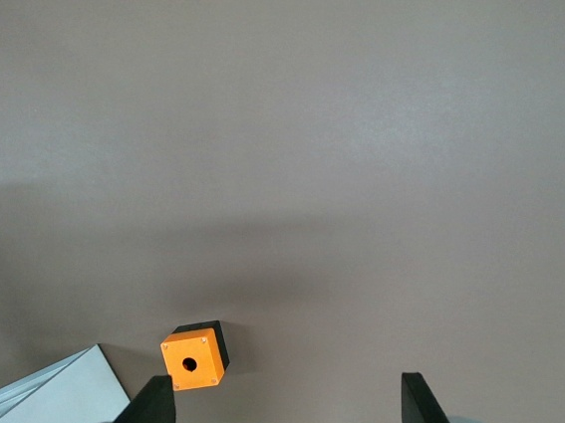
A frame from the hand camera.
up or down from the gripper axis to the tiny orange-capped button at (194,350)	down
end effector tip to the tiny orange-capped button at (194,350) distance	0.435 meters
